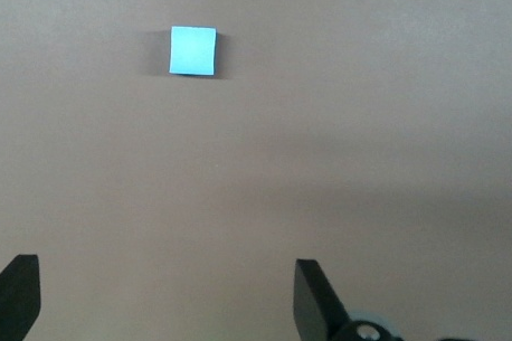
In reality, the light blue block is 5.6 centimeters wide.
